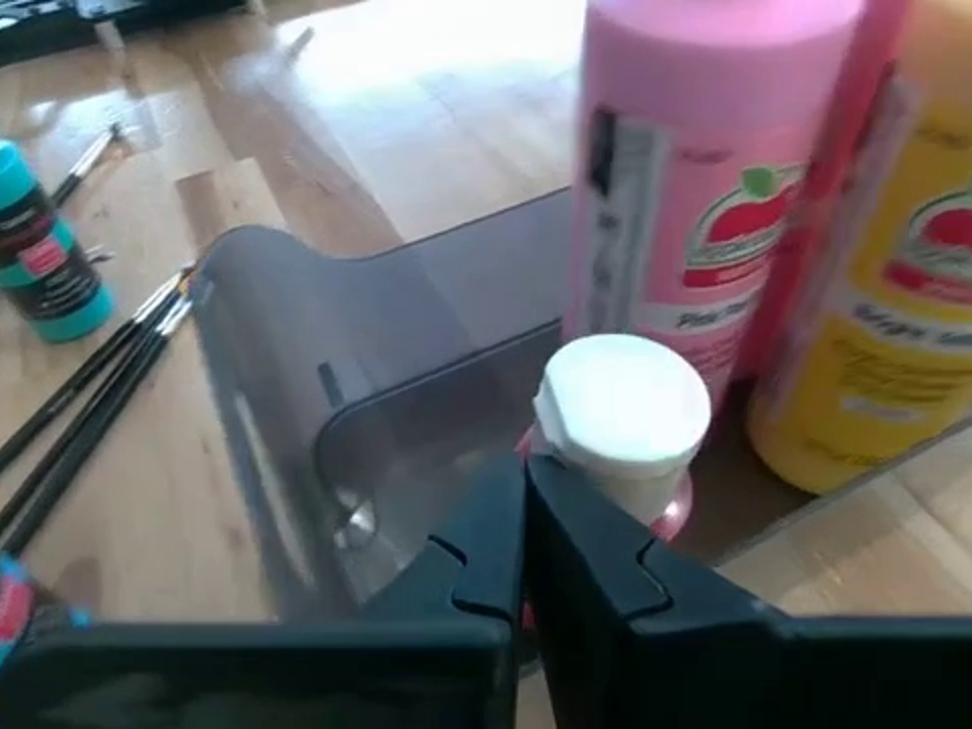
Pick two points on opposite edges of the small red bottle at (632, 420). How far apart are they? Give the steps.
Actual size ≈ 2.7 cm
Opposite edges: (547, 367), (691, 458)
Size in the image = sqrt((691 - 547)^2 + (458 - 367)^2) = 170 px
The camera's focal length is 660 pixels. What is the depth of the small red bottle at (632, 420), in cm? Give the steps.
Depth = focal length * actual size / size in the image = 660 * 2.7 / 170 = 10.5 cm
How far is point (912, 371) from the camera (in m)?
0.15
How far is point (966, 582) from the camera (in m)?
0.18
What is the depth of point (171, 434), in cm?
23.7
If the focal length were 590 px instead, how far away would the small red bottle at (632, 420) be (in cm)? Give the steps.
Depth = focal length * actual size / size in the image = 590 * 2.7 / 170 = 9.4 cm
